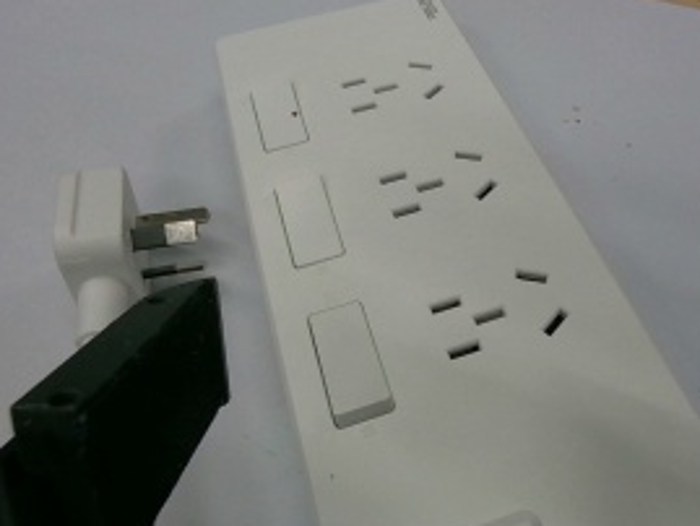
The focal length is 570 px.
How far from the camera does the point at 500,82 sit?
215 mm

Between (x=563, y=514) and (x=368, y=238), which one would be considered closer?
(x=563, y=514)

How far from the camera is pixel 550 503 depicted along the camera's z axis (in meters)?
0.109

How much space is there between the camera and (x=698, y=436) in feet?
0.366

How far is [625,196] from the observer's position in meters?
0.178

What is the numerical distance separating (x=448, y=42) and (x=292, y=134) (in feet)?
0.213

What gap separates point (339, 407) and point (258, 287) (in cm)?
6.3

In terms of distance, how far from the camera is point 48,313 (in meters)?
0.182

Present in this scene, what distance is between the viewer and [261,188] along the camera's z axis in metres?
0.166

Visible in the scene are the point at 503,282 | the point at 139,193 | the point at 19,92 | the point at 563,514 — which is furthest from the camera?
the point at 19,92

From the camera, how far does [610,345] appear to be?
0.125 metres

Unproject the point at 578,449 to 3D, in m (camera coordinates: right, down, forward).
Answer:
(0.048, 0.039, 0.114)

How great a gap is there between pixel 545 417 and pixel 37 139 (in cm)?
20.9

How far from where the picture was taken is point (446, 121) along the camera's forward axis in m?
0.172

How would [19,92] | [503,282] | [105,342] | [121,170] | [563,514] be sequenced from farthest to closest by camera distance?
1. [19,92]
2. [121,170]
3. [503,282]
4. [563,514]
5. [105,342]

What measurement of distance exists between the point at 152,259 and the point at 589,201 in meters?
0.139

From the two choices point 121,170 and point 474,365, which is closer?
point 474,365

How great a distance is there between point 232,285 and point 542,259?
0.306 ft

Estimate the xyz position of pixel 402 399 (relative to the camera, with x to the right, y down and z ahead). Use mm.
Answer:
(12, 31, 126)

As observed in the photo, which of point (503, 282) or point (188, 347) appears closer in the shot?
point (188, 347)

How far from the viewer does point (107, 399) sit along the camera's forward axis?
68mm

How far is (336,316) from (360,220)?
30mm

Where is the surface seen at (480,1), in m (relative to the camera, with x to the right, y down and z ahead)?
(0.058, -0.116, 0.245)
